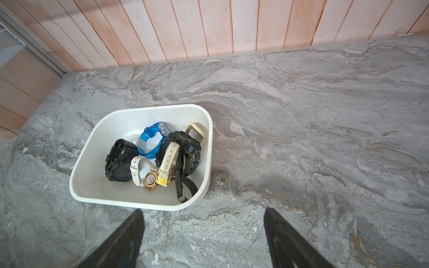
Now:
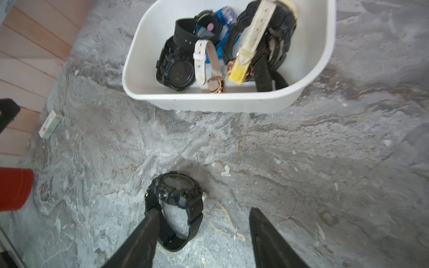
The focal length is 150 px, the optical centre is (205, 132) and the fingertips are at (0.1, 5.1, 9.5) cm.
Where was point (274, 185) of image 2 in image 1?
out of view
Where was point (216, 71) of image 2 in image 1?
[153, 168]
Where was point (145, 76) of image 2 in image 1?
[93, 170]
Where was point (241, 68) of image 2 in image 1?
[163, 178]
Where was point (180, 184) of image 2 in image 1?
out of view
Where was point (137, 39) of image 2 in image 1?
[90, 141]
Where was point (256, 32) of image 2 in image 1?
[167, 162]
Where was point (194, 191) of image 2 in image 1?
out of view
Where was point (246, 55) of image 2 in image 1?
[163, 173]
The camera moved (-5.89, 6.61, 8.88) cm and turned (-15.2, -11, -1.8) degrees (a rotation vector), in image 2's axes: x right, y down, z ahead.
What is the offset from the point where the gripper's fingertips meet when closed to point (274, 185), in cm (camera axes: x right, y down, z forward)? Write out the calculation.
Match in image 1: out of view, so can't triangulate
Depth ≈ 16.8 cm
Right of the camera ≈ 7.7 cm
Down from the camera ≈ 5.5 cm
From the fingertips = (right, down, depth) - fingertips = (7.7, 5.5, 16.8) - (0.1, 5.1, 9.5) = (7.6, 0.4, 7.3) cm
Between the fingers? no
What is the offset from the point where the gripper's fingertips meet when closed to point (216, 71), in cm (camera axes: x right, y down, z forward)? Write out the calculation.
Match in image 1: (153, 168)
Lens distortion: small, but non-square pixels can throw off triangulation
Depth ≈ 21.9 cm
Right of the camera ≈ 1.5 cm
Down from the camera ≈ -8.3 cm
From the fingertips = (right, down, depth) - fingertips = (1.5, -8.3, 21.9) - (0.1, 5.1, 9.5) = (1.4, -13.4, 12.4) cm
Between the fingers? no
